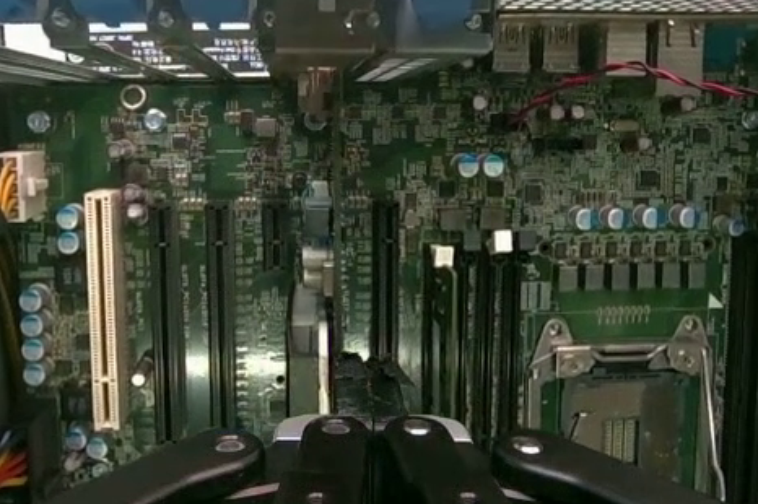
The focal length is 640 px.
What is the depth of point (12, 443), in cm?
21.3
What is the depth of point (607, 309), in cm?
25.0
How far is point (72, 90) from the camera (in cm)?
23.1
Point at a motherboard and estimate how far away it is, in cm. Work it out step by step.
Position in the image: (231, 243)
Opposite edges: (20, 248), (731, 261)
Apparent size = sqrt((731 - 20)^2 + (261 - 248)^2) = 711 px
Real size ≈ 27.4 cm
Distance = focal length * real size / apparent size = 640 * 27.4 / 711 = 24.7 cm
